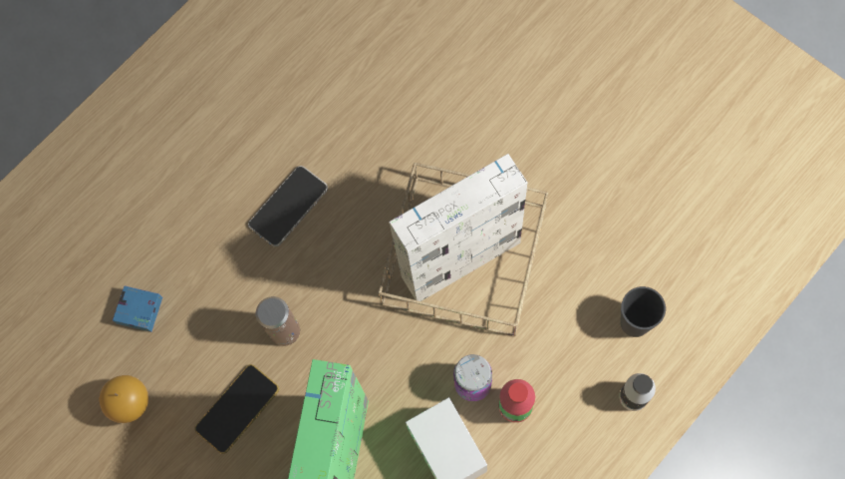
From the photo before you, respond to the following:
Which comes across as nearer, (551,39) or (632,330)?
(632,330)

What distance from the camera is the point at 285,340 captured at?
1.901 metres

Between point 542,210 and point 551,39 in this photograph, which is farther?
point 551,39

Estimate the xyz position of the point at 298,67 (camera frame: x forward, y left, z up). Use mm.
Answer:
(2098, 228, 315)

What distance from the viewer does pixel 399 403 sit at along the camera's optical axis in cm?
190.0

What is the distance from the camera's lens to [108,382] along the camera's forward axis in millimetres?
1872

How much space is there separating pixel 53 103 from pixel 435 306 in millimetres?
1679

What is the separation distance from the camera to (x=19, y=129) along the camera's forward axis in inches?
121.65

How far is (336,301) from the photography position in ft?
6.425

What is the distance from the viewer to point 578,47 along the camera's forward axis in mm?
2085

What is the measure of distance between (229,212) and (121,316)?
0.260m

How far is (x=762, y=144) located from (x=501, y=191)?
586 millimetres

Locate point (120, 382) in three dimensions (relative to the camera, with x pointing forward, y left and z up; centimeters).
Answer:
(186.3, 49.3, -23.3)

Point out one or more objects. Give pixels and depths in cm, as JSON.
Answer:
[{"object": "can", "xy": [278, 320], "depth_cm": 181.4}, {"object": "box", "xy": [460, 228], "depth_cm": 170.9}]

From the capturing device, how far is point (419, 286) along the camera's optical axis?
73.43 inches

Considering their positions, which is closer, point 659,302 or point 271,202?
point 659,302

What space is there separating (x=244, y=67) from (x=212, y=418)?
0.647 m

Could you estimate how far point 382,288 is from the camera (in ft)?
6.183
